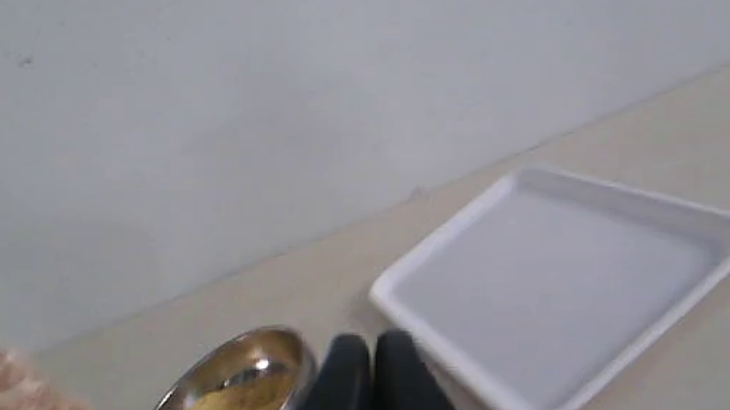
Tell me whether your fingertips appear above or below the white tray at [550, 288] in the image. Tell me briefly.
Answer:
The fingertips appear below the white tray at [550, 288] in the image.
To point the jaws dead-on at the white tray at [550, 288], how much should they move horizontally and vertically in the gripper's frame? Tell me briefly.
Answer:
Go 12.8 centimetres to the right and 16.4 centimetres down.
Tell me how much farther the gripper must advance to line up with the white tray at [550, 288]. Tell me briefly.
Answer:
Still 34.1 centimetres.
